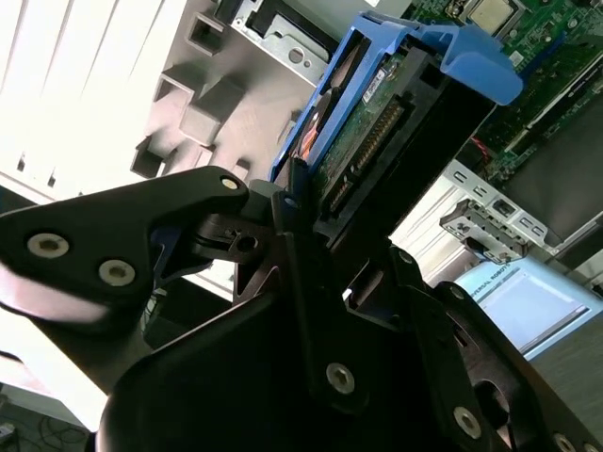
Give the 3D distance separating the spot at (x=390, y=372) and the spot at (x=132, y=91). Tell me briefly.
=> Roughly 0.451m in a straight line.
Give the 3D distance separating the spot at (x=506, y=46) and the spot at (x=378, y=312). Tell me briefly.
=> Roughly 0.382m in a straight line.
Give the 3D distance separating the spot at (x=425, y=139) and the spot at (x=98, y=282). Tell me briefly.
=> Roughly 0.091m in a straight line.
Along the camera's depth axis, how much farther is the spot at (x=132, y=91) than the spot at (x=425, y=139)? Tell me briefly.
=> 0.322m, approximately.
